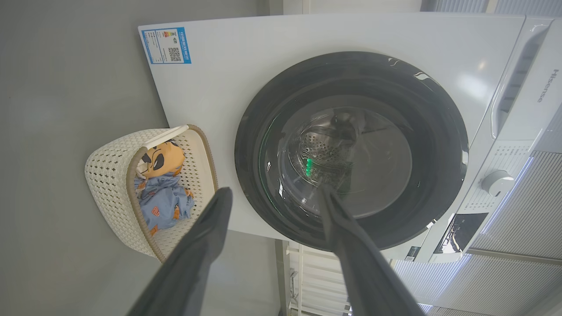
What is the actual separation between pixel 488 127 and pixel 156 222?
2.211 feet

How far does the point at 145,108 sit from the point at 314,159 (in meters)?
0.42

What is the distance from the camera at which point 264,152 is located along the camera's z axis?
0.50m

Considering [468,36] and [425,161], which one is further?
[425,161]

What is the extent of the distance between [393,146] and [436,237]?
0.892 feet

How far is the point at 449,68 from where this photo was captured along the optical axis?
1.122 ft

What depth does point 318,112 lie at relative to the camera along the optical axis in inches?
17.99

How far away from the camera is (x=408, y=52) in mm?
355

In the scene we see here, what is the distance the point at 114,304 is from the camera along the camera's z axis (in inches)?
18.23

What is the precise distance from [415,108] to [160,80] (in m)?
0.53

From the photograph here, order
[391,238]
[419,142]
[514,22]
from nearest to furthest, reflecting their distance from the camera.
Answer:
[514,22] → [419,142] → [391,238]

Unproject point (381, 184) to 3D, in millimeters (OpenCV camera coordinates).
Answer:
(237, 78, 508)

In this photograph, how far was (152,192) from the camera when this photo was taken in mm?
484

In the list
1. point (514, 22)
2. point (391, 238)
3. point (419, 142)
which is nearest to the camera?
point (514, 22)

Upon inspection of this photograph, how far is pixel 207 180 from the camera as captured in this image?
0.59m

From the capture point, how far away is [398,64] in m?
0.34

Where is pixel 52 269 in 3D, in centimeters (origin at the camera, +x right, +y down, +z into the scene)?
(-38.1, 20.1, 34.3)

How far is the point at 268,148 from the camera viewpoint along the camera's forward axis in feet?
1.63

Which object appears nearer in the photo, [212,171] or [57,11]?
[57,11]

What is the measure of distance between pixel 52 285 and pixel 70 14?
1.494 ft

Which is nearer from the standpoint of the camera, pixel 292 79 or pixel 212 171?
pixel 292 79

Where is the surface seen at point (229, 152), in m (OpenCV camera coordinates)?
(-0.126, 0.004, 0.551)
